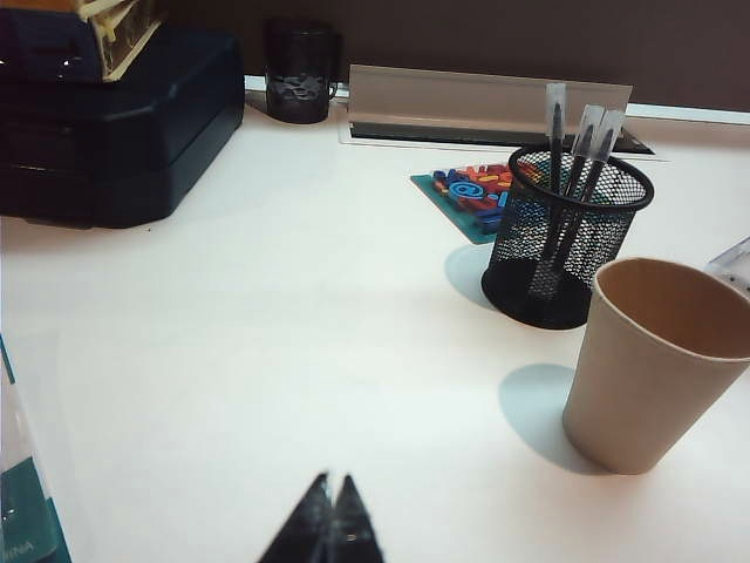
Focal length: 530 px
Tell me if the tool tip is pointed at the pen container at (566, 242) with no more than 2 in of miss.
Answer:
no
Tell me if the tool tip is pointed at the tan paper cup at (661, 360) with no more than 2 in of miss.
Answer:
no
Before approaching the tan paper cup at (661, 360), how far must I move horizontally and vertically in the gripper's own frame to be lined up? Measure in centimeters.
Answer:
right by 12.3 cm / down by 5.7 cm
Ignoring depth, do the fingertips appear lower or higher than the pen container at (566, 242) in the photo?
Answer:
lower
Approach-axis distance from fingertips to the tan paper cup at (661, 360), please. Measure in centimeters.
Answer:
approx. 11.6 cm
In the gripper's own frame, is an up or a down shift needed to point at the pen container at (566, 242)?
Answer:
down
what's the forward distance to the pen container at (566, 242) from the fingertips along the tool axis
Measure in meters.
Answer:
approx. 0.235 m
